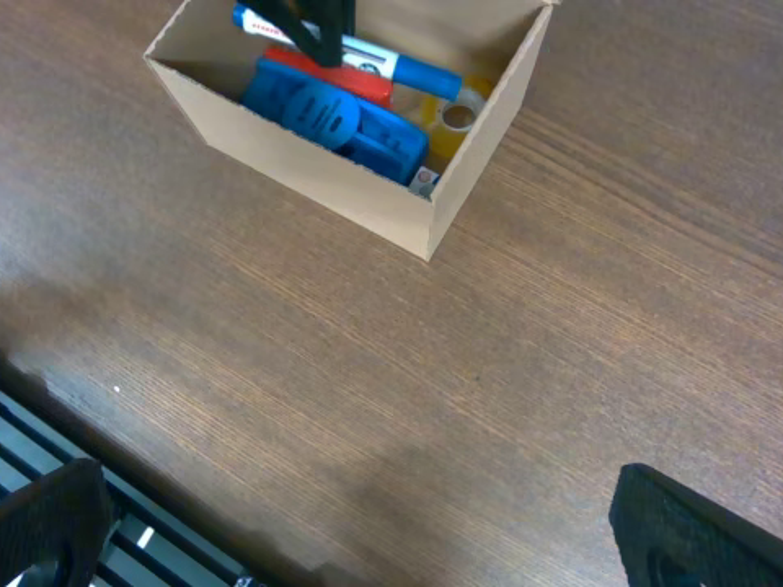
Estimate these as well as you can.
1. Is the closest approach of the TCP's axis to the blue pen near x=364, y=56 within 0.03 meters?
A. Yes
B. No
B.
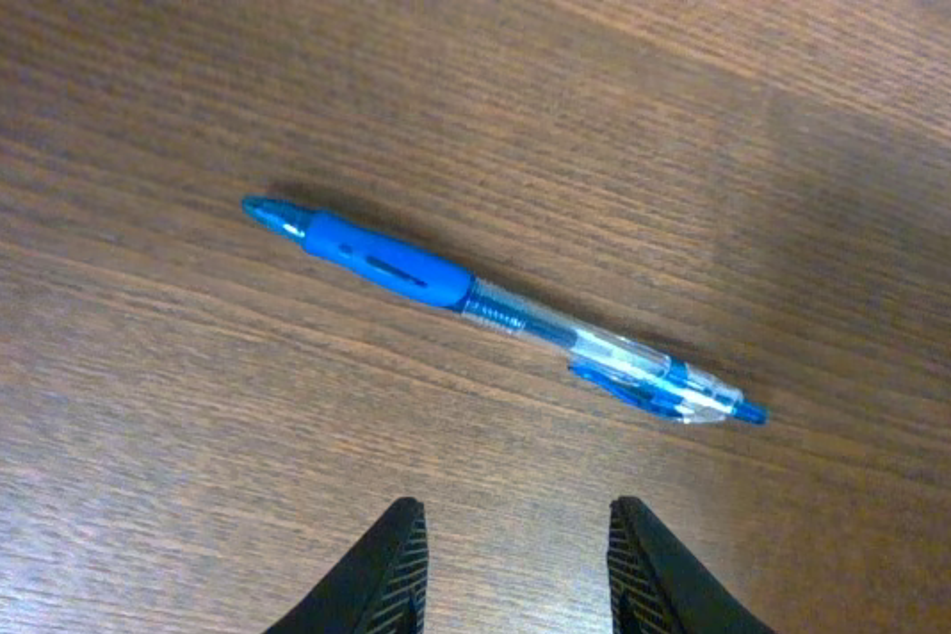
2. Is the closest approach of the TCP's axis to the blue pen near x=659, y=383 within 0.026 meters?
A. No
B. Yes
A.
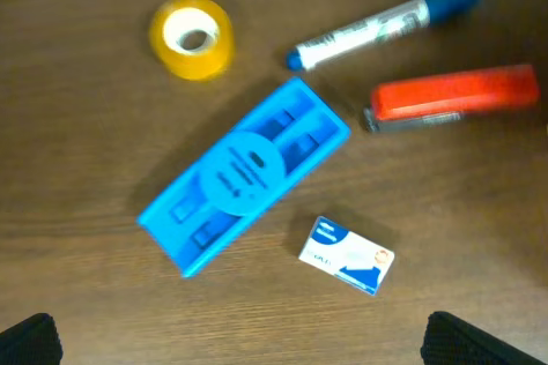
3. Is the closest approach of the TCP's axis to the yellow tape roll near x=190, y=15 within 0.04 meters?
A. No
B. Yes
A.
